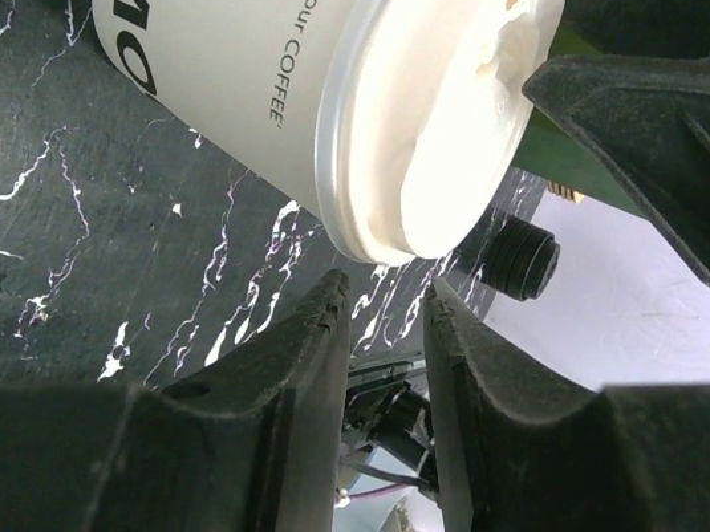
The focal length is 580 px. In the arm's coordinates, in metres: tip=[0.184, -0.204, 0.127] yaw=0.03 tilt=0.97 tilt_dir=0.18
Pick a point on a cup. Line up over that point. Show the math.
Cup: at (335, 37)
Going straight down, the gripper lands at: (110, 139)
Gap right in the picture ~ 0.004 m
Gap up in the picture ~ 0.062 m
Picture right, in the arm's axes = (cos(yaw), sin(yaw)) = (cos(0.03), sin(0.03)) = (1.000, 0.030)
Picture up, in the arm's axes = (-sin(yaw), cos(yaw)) = (-0.030, 1.000)
Move = gap right * picture right + gap up * picture up = 0.004 * (1.000, 0.030) + 0.062 * (-0.030, 1.000) = (0.002, 0.062) m
Target = tip + move = (0.184, -0.204) + (0.002, 0.062) = (0.186, -0.142) m
Length of the move = sqrt(0.002**2 + 0.062**2) = 0.062 m
Lined up before the move (within 0.02 m)? 0.062 >= 0.02, so no
